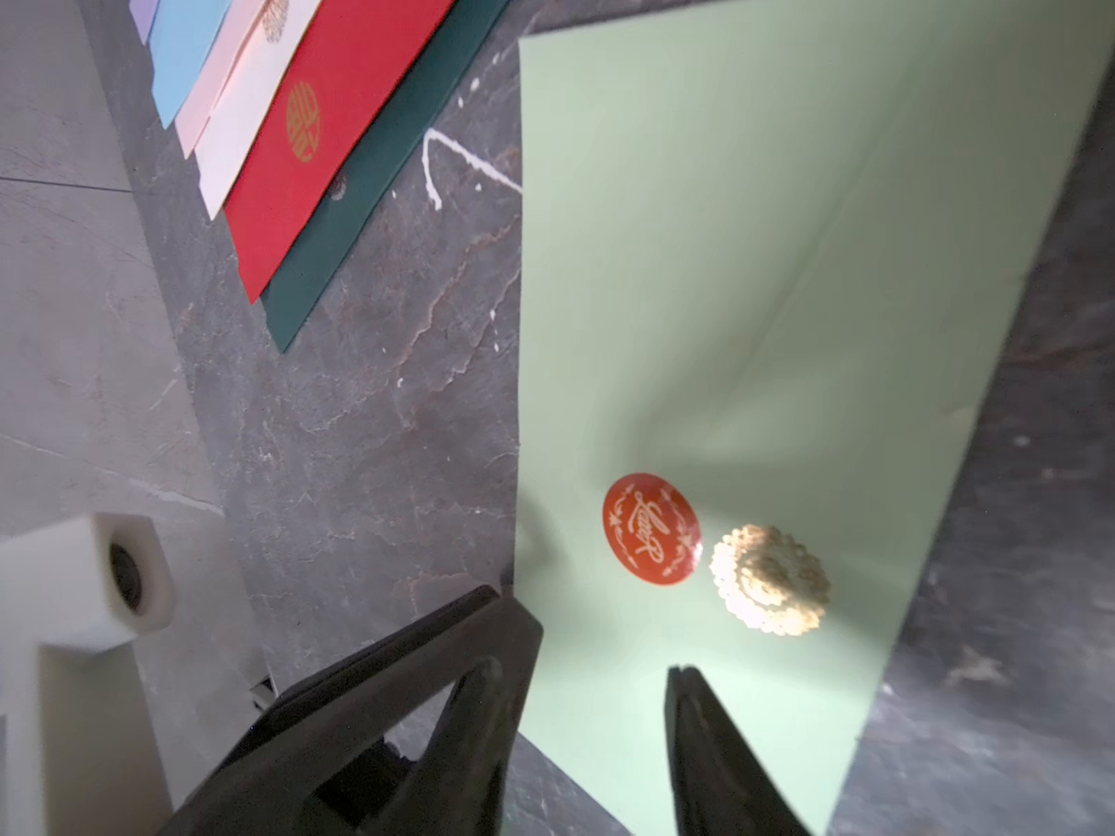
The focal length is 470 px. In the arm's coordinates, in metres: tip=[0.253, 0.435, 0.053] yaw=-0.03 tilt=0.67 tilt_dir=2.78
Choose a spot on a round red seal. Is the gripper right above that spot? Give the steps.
Round red seal: at (651, 528)
Where the gripper would land: (684, 591)
Offset right in the picture ≈ -0.010 m
Offset up in the picture ≈ 0.015 m
Picture right, in the arm's axes = (cos(yaw), sin(yaw)) = (cos(-0.03), sin(-0.03)) = (1.000, -0.030)
Picture up, in the arm's axes = (-sin(yaw), cos(yaw)) = (0.030, 1.000)
Move = offset right * picture right + offset up * picture up = -0.010 * (1.000, -0.030) + 0.015 * (0.030, 1.000) = (-0.010, 0.015) m
New position = tip + move = (0.253, 0.435) + (-0.010, 0.015) = (0.243, 0.450) m
Distance to move = sqrt((-0.010)^2 + 0.015^2) = 0.018 m
Lined up (within 0.02 m)? 0.018 < 0.02, so yes
